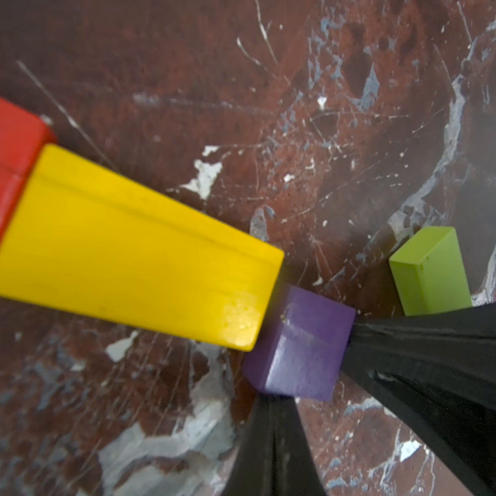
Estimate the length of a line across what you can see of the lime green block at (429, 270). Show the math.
Actual size ≈ 3.3 cm
Opposite edges: (394, 279), (463, 263)
Apparent size = √((463 - 394)² + (279 - 263)²) = 71 px
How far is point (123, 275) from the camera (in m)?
0.062
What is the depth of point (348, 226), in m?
0.112
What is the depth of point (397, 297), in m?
0.131
